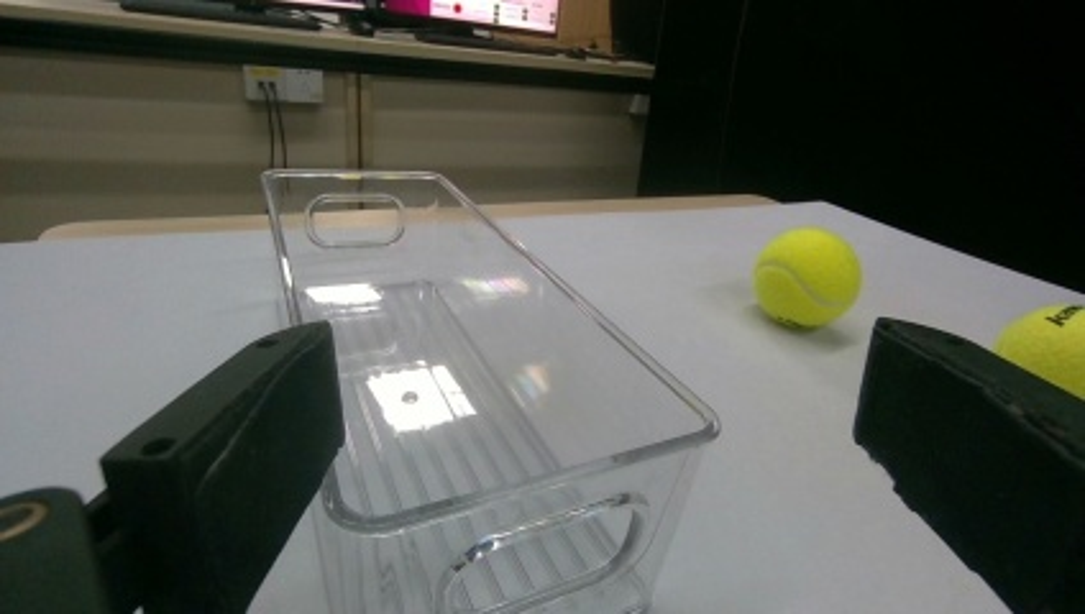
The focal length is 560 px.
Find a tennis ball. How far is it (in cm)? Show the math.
Pixel: (807, 272)
Edges: (807, 228), (807, 326)
Apparent size = 326 - 228 = 98 px
Physical size: about 6.3 cm
Depth = focal length * physical size / apparent size = 560 * 6.3 / 98 = 36.0 cm
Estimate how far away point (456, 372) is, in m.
0.281
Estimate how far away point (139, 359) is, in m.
0.260
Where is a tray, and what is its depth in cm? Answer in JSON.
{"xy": [571, 402], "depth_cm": 22.4}
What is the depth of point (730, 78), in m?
1.412
